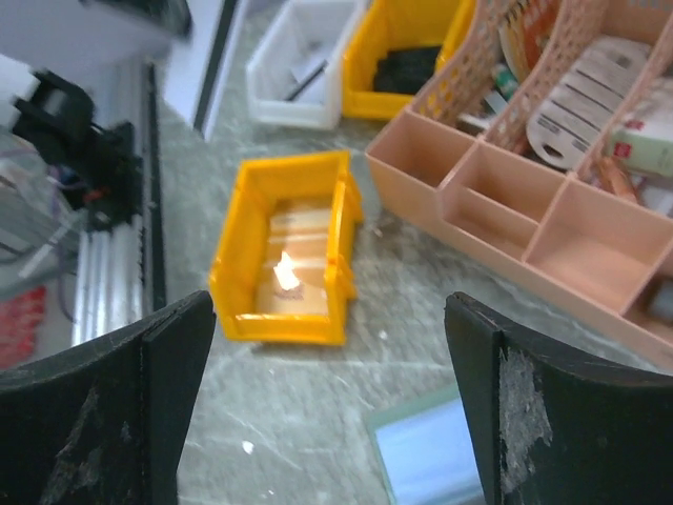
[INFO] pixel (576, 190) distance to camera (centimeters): 32.0
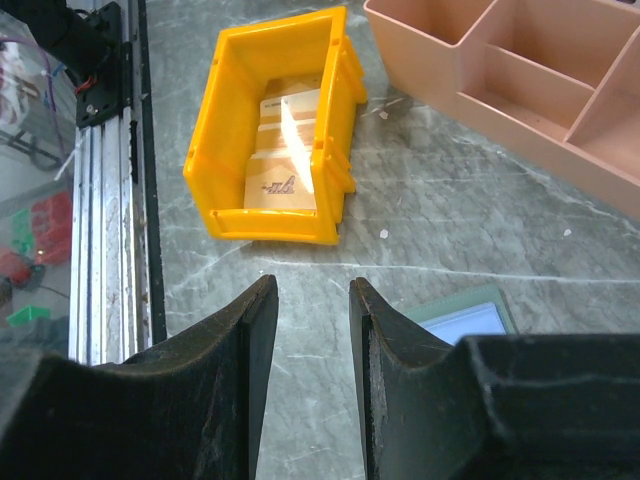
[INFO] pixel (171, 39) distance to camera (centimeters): 49.9
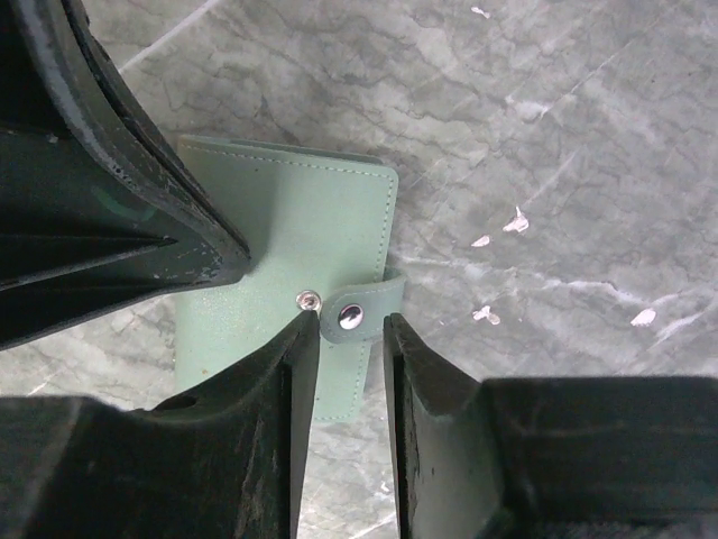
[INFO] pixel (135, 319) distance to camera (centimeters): 18.1
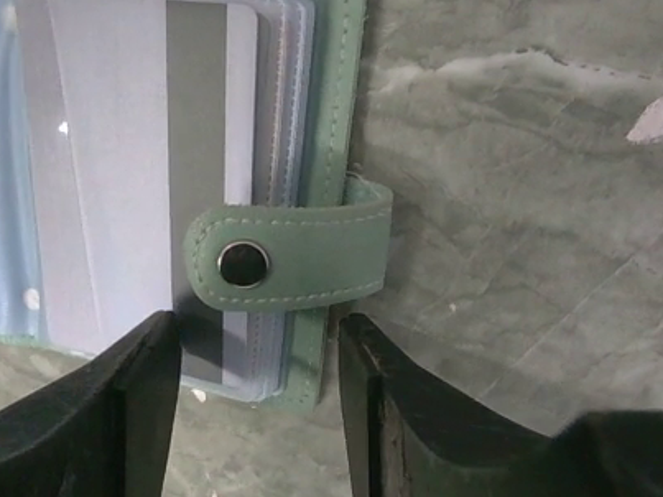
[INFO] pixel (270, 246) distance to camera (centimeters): 12.4
